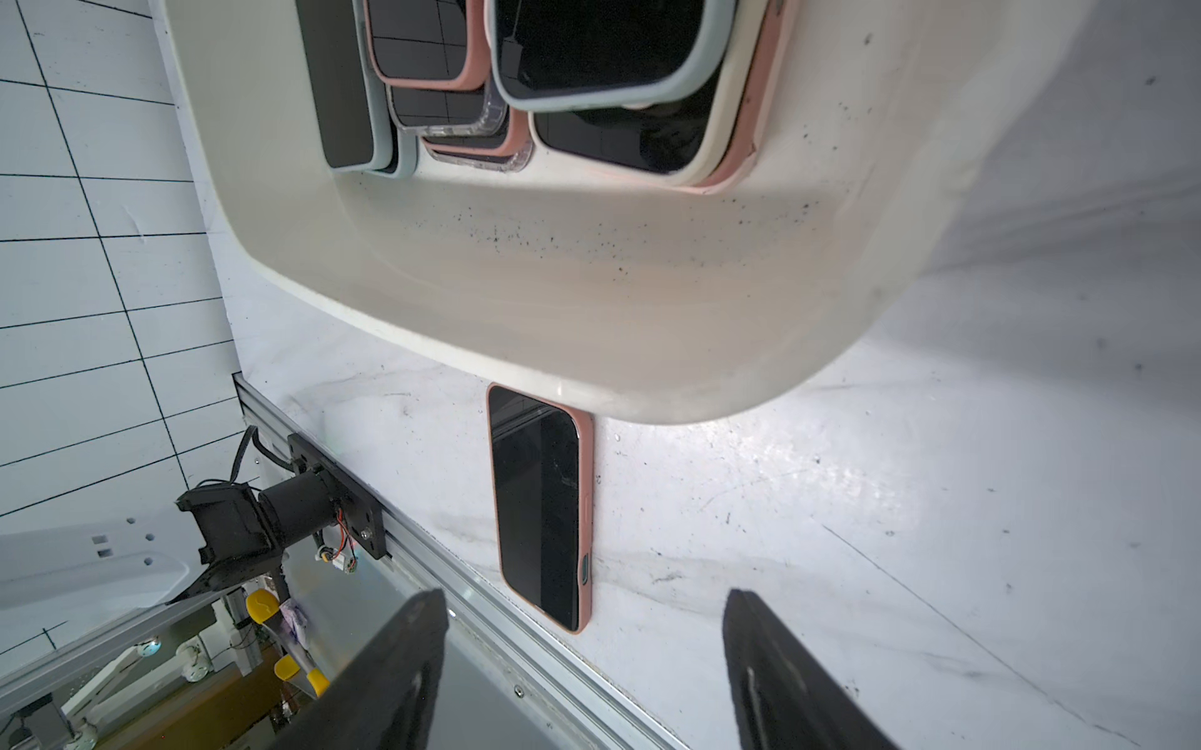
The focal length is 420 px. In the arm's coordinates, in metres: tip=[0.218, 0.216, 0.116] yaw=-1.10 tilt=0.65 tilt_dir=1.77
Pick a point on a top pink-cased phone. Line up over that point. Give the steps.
Top pink-cased phone: pixel (477, 64)
Where the gripper would land: (735, 444)
Gap right in the picture ≈ -0.104 m
Gap up in the picture ≈ 0.137 m
Picture right, in the arm's axes = (cos(yaw), sin(yaw)) = (cos(-1.10), sin(-1.10)) = (0.454, -0.891)
Picture up, in the arm's axes = (-sin(yaw), cos(yaw)) = (0.891, 0.454)
Move = gap right × picture right + gap up × picture up = -0.104 × (0.454, -0.891) + 0.137 × (0.891, 0.454) = (0.075, 0.155) m
Target = tip + move = (0.218, 0.216) + (0.075, 0.155) = (0.293, 0.371) m
Distance to move = √(0.075² + 0.155²) = 0.172 m
Lined up already (within 0.02 m)? 0.172 ≥ 0.02, so no
